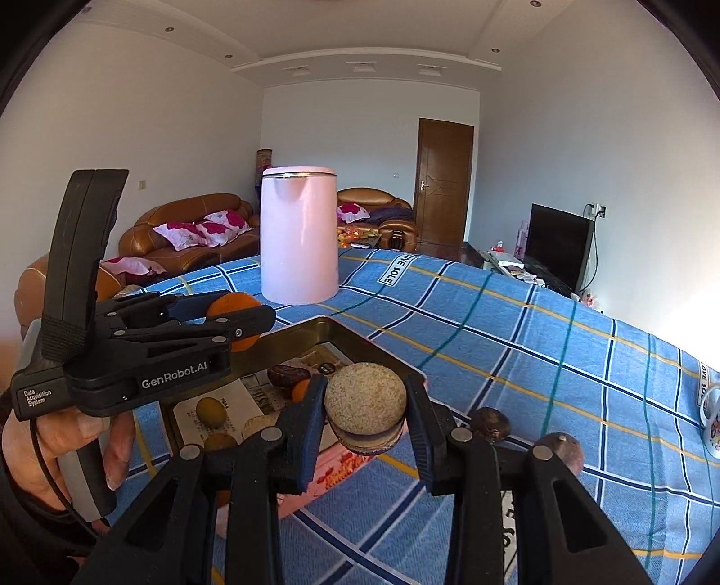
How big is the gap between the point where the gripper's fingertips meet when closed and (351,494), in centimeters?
10.0

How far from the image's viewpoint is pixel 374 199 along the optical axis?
3.628m

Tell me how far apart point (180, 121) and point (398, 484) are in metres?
3.709

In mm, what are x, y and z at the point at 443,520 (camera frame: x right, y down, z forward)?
(54, 142, 141)

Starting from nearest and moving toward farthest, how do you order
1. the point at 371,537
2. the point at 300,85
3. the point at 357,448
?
1. the point at 357,448
2. the point at 371,537
3. the point at 300,85

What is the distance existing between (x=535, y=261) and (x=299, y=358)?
6.557 ft

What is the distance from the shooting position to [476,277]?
1.399ft

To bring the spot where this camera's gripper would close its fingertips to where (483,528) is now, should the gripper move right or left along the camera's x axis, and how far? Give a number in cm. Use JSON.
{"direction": "right", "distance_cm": 2.4}

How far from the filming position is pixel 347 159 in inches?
150.53

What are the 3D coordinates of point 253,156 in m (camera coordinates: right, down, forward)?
(-1.764, -2.466, 3.690)

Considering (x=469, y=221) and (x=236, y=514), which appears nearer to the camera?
(x=236, y=514)

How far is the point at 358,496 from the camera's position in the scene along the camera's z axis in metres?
0.162

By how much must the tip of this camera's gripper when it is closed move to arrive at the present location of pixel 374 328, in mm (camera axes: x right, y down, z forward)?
(14, -11, 244)

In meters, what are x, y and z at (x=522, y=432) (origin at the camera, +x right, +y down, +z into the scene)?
(0.149, 0.114, 0.210)

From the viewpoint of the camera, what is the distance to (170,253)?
1.738 metres

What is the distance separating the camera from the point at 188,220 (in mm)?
2275

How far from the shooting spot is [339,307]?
429 mm

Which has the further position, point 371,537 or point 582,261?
point 582,261

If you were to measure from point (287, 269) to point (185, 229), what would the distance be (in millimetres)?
2164

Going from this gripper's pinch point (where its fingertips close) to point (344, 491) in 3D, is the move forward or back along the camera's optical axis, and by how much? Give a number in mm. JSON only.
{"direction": "forward", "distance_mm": 37}

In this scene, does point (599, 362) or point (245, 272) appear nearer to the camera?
point (599, 362)

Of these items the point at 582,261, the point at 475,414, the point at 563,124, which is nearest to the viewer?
the point at 475,414

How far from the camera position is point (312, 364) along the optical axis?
11.60 inches

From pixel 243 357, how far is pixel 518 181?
2997mm

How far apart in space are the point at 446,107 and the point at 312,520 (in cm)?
476.7

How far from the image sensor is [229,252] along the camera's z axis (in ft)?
7.021

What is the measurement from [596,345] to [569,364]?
0.063m
